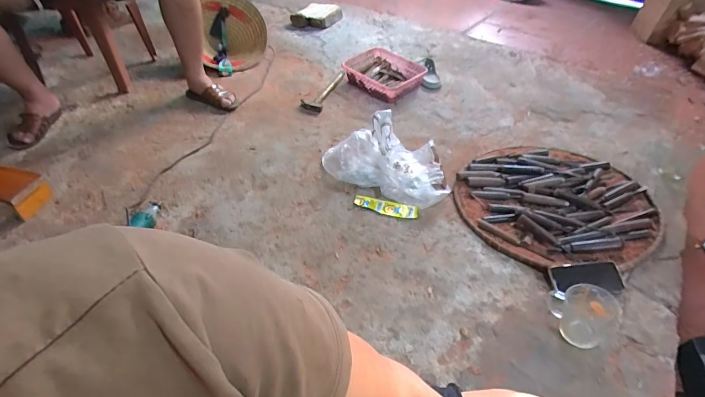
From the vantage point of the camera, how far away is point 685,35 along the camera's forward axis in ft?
5.102

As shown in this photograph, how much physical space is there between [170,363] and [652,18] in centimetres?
232.9

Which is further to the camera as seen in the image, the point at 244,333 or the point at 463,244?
the point at 463,244

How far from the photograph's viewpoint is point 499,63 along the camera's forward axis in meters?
1.613

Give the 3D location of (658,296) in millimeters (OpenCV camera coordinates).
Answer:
(651, 209, 781)

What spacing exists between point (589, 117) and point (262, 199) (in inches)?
47.32

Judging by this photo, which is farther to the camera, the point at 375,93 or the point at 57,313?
the point at 375,93

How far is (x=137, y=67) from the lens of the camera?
1.411 metres

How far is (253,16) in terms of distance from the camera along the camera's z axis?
1.432m

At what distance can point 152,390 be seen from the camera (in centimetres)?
13.9

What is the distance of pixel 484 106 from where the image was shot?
1383 millimetres

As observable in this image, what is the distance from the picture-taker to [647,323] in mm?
740

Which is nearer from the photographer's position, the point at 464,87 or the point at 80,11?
the point at 80,11

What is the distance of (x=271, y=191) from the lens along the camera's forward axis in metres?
1.053

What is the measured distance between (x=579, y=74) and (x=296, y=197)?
1.361 metres

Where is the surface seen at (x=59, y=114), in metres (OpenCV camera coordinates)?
(-0.897, -0.257, 1.110)

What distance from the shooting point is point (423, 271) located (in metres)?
0.858

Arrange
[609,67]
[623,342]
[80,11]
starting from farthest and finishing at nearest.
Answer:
[609,67]
[80,11]
[623,342]

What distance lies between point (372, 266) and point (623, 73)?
148.5 cm

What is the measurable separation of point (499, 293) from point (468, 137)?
61.8 centimetres

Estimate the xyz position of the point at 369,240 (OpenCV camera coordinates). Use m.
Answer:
(0.043, 0.108, 0.943)

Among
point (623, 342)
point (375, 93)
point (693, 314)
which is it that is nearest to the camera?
point (623, 342)

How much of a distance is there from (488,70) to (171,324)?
166.7cm
